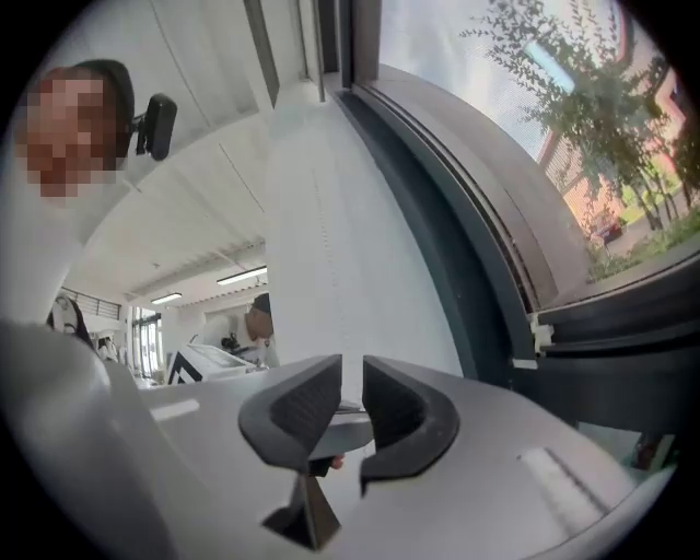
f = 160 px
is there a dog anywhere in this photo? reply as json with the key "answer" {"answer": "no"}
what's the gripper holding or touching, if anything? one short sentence a small greyish piece shows between the jaws, but it's unclear whether they're gripping it.
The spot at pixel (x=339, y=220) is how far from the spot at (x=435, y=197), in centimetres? The distance of the spot at (x=435, y=197) from the spot at pixel (x=339, y=220) is about 15.7cm.
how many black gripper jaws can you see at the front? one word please two
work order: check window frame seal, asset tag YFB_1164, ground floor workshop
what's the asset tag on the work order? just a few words asset tag YFB_1164
